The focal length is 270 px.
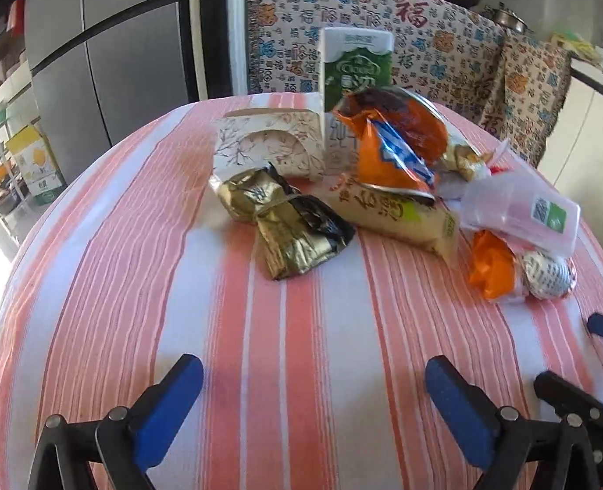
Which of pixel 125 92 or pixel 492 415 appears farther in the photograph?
pixel 125 92

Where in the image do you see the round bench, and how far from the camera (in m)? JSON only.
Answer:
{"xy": [301, 333], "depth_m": 0.132}

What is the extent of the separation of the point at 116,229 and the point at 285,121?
161 millimetres

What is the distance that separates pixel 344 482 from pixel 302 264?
11.2 cm

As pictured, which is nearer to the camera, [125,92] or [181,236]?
[181,236]

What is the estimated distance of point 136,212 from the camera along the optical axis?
196 mm

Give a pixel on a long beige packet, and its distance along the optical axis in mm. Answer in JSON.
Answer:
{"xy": [401, 219], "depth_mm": 157}

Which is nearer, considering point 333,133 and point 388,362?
point 388,362

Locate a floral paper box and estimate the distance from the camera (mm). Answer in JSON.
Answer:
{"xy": [270, 148], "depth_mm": 196}

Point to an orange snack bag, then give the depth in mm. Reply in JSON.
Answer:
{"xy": [388, 148], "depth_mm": 140}

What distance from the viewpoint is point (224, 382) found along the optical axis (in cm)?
11.2

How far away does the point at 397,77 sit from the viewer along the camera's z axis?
782 mm

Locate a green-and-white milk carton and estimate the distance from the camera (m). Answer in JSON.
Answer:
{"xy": [355, 74], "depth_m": 0.148}

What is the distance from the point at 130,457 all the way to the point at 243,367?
0.08 m

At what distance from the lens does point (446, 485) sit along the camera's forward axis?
73mm

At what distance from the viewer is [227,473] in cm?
8.2

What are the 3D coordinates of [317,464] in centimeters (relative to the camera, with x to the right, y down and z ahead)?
(0.6, 9.3, 8.7)

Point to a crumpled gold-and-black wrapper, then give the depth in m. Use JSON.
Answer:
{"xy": [287, 227], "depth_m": 0.150}

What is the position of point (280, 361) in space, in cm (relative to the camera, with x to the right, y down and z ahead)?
(-1.0, 5.6, 12.1)

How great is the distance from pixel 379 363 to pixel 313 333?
0.123ft

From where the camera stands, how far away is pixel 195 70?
707 mm

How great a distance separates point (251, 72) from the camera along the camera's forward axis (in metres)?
0.78

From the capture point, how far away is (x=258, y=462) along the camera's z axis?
0.284 ft
